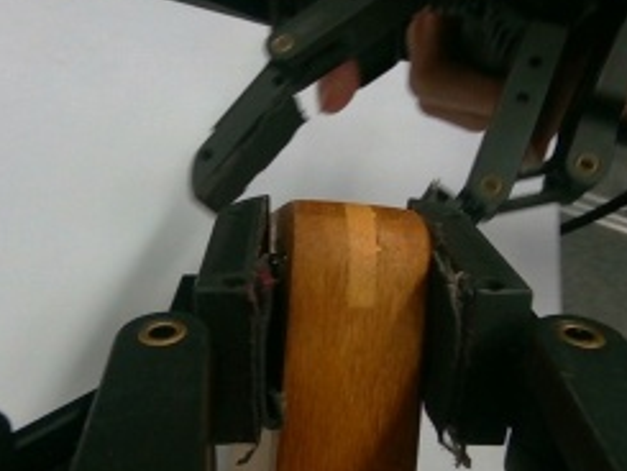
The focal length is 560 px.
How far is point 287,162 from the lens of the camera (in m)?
0.373

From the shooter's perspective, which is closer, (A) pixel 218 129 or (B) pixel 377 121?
(A) pixel 218 129

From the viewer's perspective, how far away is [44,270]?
0.295m

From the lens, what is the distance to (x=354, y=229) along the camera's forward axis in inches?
3.48

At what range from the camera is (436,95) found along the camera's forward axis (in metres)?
0.199

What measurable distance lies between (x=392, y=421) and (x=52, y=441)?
0.160 feet

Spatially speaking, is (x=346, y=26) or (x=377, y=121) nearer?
(x=346, y=26)

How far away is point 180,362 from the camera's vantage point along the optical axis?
67 mm

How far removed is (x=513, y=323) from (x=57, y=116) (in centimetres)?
36.4

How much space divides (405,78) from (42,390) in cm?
34.5

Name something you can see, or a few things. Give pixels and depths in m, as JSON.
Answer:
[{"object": "wooden handle", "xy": [349, 344], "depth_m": 0.085}]

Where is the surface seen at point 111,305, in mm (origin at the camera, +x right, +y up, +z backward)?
(-107, -37, -289)

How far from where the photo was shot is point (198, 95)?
40.1cm

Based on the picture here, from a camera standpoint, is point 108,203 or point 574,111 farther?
point 108,203

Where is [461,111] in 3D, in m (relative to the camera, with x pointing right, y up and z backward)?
(0.053, 0.045, -0.203)

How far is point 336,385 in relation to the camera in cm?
8.5

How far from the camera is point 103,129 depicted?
0.366 metres

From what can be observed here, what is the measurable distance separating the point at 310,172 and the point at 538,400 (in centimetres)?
30.8
